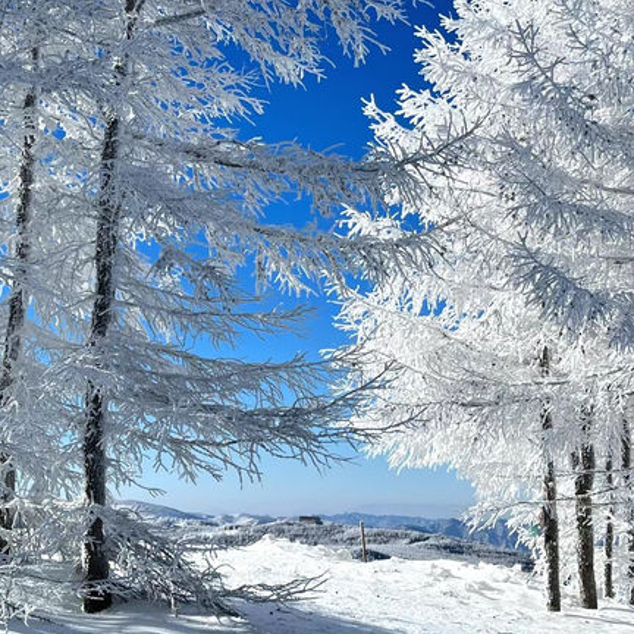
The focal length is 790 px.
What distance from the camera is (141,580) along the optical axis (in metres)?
7.48

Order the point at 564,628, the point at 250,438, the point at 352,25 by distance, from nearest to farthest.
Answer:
the point at 250,438
the point at 352,25
the point at 564,628

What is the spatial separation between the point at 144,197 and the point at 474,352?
677cm

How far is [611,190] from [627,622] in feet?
22.2

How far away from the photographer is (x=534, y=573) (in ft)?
47.6

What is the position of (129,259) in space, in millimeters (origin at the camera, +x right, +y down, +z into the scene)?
(-1835, -573, 7774)

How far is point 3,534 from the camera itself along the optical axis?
7.57 m

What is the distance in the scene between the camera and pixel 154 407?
6.88m

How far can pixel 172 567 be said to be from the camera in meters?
7.23

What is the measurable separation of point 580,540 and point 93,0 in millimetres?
11068

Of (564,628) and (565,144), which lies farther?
(564,628)

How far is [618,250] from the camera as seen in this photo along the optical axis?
400 inches

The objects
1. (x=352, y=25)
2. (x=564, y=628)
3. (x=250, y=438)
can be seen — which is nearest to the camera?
(x=250, y=438)

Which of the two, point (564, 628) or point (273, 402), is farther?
point (564, 628)

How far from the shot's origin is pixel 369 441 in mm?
7366

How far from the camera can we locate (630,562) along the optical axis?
1518 centimetres

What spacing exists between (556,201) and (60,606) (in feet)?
21.7

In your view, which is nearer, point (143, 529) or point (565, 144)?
point (143, 529)

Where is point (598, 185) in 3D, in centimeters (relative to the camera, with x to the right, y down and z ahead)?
(346, -162, 952)

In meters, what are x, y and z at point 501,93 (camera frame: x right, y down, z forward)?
(2.50, -3.04, 10.50)

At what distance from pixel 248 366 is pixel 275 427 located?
65 cm

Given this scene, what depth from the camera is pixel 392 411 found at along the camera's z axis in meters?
11.5

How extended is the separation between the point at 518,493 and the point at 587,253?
5.49 metres
